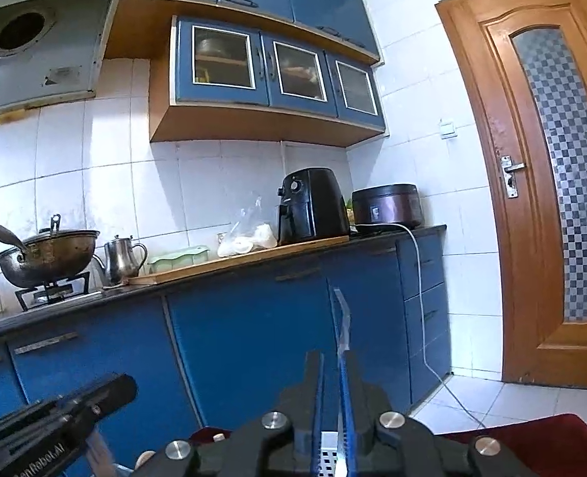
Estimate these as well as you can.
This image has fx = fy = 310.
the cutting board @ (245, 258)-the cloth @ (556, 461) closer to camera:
the cloth
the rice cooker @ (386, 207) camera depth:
51.5 inches
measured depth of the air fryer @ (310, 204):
44.6 inches
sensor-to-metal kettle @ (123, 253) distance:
36.1 inches
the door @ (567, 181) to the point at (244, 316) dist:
50.0 inches
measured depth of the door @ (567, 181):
34.1 inches
